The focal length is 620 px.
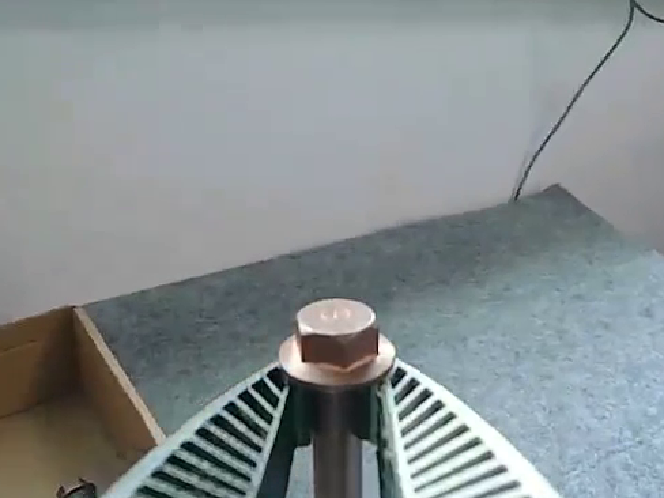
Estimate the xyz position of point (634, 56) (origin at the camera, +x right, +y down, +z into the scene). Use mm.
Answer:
(341, -217, 697)

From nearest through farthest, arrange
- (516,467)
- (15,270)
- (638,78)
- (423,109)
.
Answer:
(516,467) → (15,270) → (423,109) → (638,78)

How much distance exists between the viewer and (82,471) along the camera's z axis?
33.4 centimetres

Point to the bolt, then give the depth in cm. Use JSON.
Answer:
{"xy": [336, 344], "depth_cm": 10.8}

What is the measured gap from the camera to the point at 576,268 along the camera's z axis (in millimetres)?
602

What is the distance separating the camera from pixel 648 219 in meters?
0.915

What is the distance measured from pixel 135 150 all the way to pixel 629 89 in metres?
0.574

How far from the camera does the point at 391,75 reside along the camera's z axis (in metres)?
0.526

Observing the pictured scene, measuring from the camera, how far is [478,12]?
545 mm

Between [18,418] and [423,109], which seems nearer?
[18,418]

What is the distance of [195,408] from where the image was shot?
1.260 feet

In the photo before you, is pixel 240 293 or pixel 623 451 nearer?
pixel 623 451

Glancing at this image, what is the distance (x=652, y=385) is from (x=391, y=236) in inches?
10.19

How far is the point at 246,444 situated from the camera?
0.316ft

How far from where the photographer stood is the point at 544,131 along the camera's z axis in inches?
27.08

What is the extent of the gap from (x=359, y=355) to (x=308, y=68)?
400mm

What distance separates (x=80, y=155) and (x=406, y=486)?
386mm

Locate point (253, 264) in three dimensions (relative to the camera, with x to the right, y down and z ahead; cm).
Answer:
(-6.7, 1.3, 52.5)
